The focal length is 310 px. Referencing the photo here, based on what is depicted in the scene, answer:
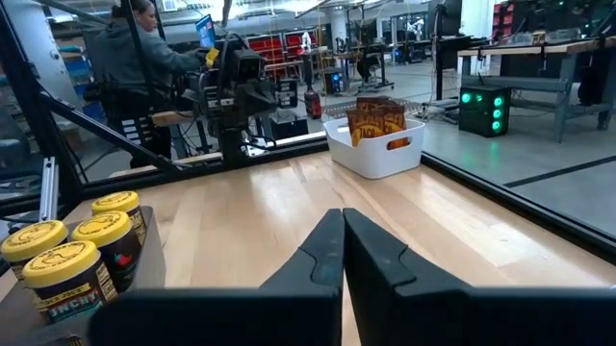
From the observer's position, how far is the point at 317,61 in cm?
505.7

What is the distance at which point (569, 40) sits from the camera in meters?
3.083

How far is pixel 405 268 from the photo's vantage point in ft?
0.214

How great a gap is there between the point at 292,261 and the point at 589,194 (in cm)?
286.8

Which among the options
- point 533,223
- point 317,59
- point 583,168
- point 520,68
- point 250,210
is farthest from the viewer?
point 317,59

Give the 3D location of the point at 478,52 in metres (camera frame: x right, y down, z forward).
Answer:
(2.019, -1.402, 3.623)

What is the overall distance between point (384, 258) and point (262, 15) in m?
5.072

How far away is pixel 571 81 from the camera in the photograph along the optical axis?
119.74 inches

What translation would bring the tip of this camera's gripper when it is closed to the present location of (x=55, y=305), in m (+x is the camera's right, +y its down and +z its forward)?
(-0.210, 0.087, 0.136)

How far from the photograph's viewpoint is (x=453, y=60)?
4.646 meters

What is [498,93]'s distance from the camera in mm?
3460

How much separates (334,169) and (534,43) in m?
3.646

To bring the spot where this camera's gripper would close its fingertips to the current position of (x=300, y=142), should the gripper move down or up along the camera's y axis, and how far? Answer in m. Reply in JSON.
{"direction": "up", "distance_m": 0.097}

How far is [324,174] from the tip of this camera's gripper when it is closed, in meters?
0.529

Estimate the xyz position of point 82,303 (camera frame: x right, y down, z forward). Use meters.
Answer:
(-0.184, 0.108, 0.253)

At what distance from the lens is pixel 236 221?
50.3 centimetres

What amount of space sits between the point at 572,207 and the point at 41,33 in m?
5.116

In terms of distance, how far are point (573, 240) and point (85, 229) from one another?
1.689 feet

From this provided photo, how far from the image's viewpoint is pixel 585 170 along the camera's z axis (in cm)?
248.6

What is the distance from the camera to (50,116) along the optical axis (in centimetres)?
63.7

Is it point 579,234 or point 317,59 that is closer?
point 579,234

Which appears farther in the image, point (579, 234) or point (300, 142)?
point (300, 142)

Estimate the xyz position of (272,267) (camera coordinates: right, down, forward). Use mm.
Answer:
(-41, 117, 380)

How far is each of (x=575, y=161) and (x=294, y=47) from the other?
3.796m

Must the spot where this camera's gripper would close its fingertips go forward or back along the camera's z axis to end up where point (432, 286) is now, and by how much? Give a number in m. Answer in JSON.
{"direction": "back", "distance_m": 0.051}

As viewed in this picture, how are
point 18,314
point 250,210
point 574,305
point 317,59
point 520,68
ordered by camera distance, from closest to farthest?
1. point 574,305
2. point 18,314
3. point 250,210
4. point 520,68
5. point 317,59
